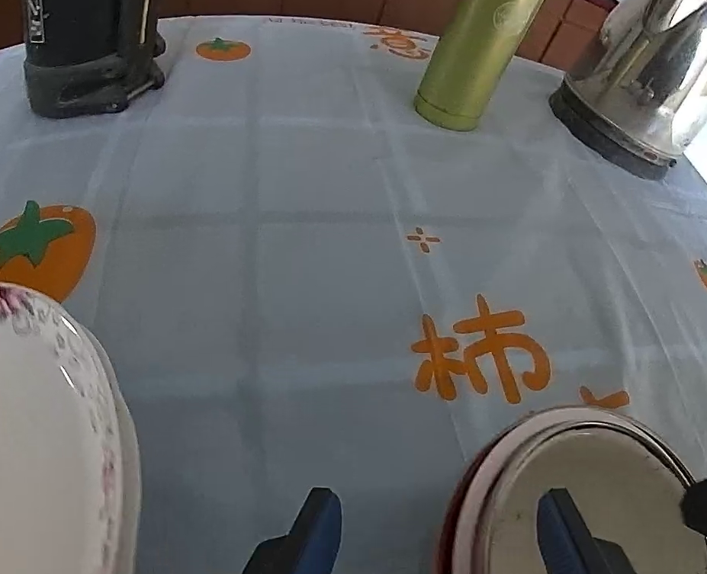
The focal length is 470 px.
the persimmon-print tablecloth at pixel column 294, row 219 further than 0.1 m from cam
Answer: Yes
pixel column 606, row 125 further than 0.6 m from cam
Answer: No
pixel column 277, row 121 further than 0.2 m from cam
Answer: Yes
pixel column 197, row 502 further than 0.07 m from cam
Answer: Yes
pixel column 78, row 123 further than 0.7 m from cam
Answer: No
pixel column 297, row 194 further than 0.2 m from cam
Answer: Yes
